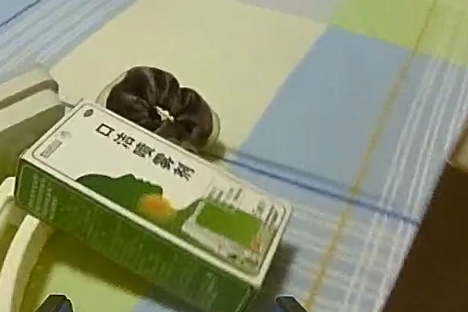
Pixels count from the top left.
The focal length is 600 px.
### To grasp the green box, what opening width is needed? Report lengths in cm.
6.0

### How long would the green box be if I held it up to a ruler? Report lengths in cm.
11.2

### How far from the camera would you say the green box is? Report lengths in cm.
25.1

